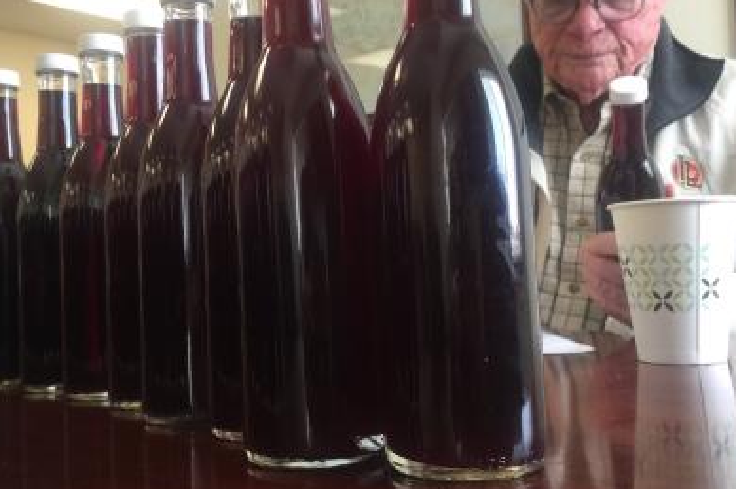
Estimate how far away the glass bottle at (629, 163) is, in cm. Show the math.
Edges: (612, 81), (612, 231)
True span ~ 14.5 cm
Span in the image = 231 - 81 = 150 px
Focal length ~ 820 px
Distance from the camera = focal length * true span / span in the image = 820 * 14.5 / 150 = 79.3 cm
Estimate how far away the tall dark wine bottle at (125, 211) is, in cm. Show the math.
Edges: (145, 7), (115, 410)
True span ~ 24.4 cm
Span in the image = sqrt((145 - 115)**2 + (410 - 7)**2) = 404 px
Distance from the camera = focal length * true span / span in the image = 820 * 24.4 / 404 = 49.5 cm
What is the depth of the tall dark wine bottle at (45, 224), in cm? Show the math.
Edges: (56, 52), (34, 395)
True span ~ 24.4 cm
Span in the image = sqrt((56 - 34)**2 + (395 - 52)**2) = 344 px
Distance from the camera = focal length * true span / span in the image = 820 * 24.4 / 344 = 58.2 cm
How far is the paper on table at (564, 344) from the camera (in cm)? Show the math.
Edges: (540, 333), (593, 350)
True span ~ 5.2 cm
Span in the image = sqrt((593 - 540)**2 + (350 - 333)**2) = 56 px
Distance from the camera = focal length * true span / span in the image = 820 * 5.2 / 56 = 76.1 cm
